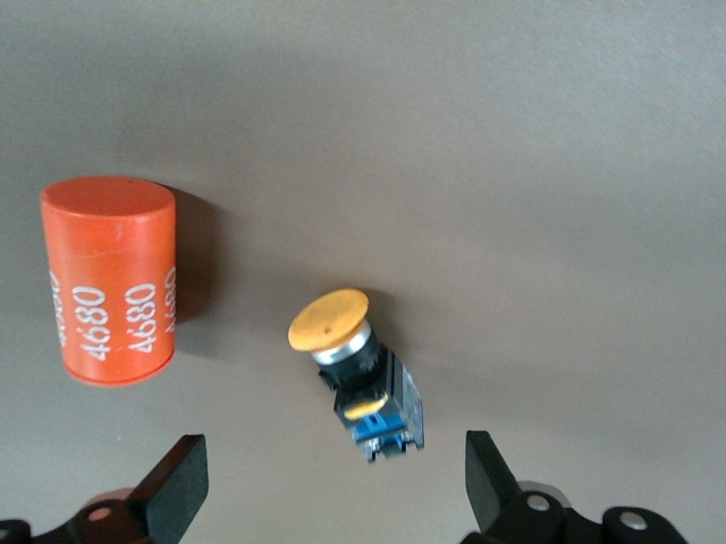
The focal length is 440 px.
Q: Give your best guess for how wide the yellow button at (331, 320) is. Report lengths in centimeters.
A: 3.8 cm
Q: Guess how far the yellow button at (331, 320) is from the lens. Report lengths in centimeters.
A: 18.8 cm
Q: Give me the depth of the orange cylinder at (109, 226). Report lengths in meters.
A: 0.159 m
